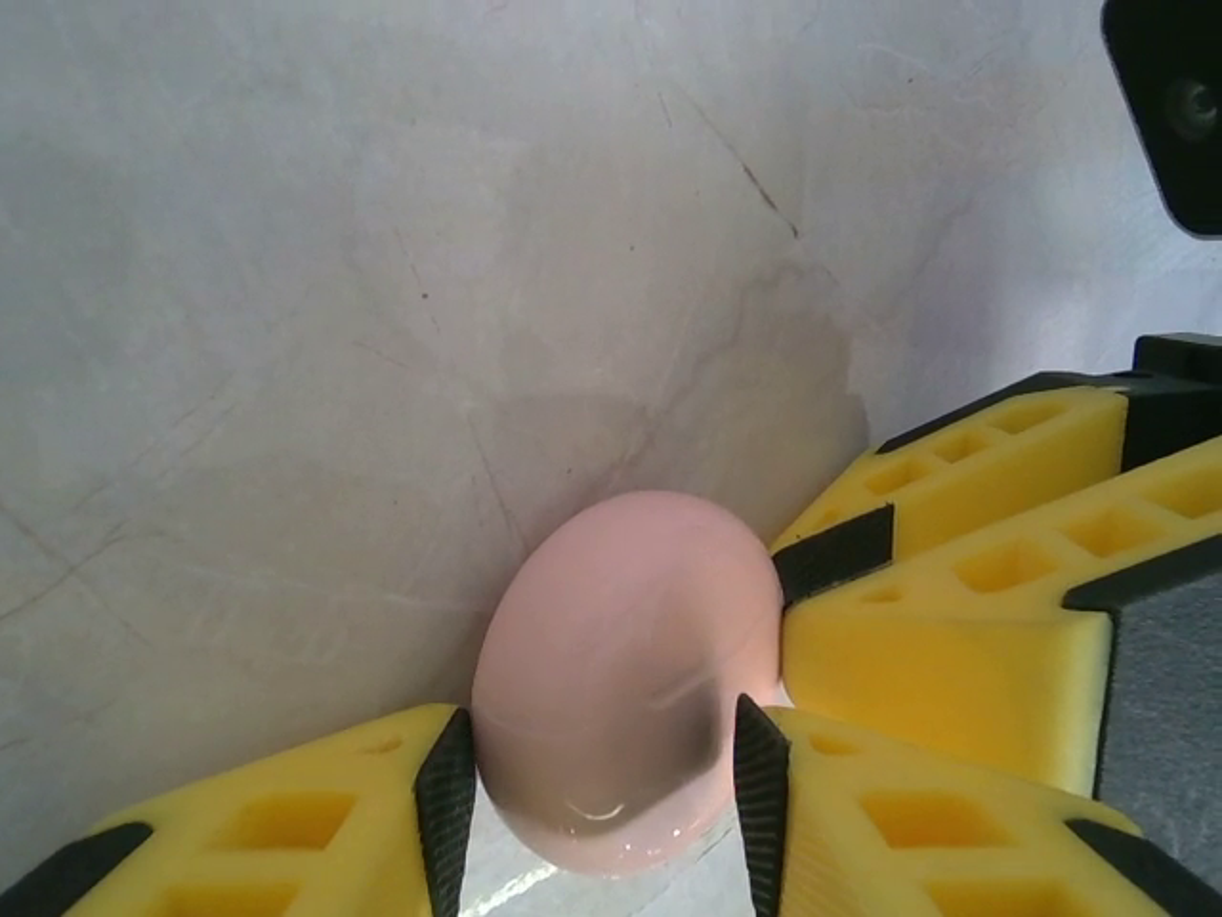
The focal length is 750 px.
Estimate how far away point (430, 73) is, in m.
0.077
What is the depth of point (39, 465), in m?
0.062
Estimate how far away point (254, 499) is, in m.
0.074
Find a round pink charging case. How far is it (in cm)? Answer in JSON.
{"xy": [621, 669], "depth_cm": 8.3}
